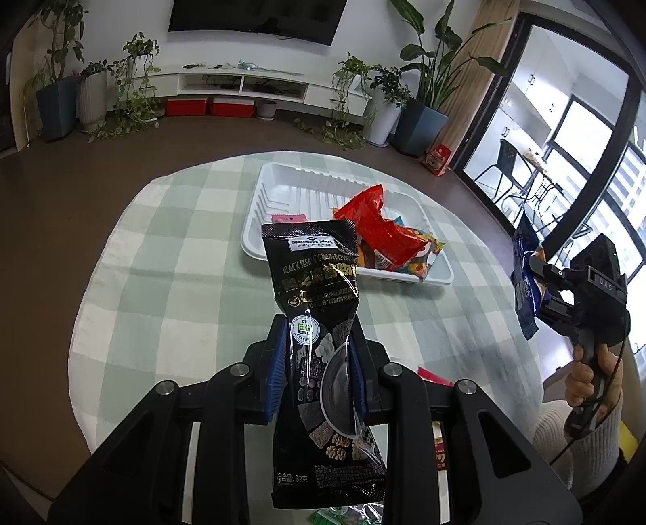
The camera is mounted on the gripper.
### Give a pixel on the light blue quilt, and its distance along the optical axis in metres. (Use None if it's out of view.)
None

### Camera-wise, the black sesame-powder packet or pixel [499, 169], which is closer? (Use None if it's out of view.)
the black sesame-powder packet

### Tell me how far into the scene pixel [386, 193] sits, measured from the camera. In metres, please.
~0.425 meters

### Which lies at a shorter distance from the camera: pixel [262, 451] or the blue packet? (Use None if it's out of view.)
pixel [262, 451]

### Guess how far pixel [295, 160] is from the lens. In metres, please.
~0.471 meters

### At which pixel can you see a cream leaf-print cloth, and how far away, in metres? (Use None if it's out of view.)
None

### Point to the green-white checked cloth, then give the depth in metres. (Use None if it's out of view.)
[162, 283], 0.225 meters

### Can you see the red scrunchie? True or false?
false

